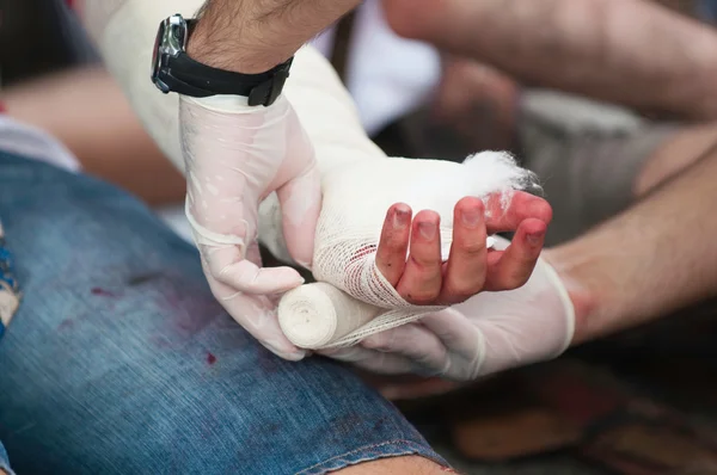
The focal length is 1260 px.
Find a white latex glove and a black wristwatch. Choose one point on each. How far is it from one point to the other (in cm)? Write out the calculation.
White latex glove: pixel (234, 199), depth ~ 75.6 cm
Black wristwatch: pixel (207, 75), depth ~ 73.7 cm
Offset in the image plane ~ 7.3 cm
Depth offset = 75.6 - 73.7 = 1.9 cm
Straight-line distance = sqrt(offset in the image plane**2 + depth offset**2) = sqrt(7.3**2 + 1.9**2) = 7.5 cm
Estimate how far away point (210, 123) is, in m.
0.74
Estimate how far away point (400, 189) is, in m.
0.75
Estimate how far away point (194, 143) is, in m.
0.75
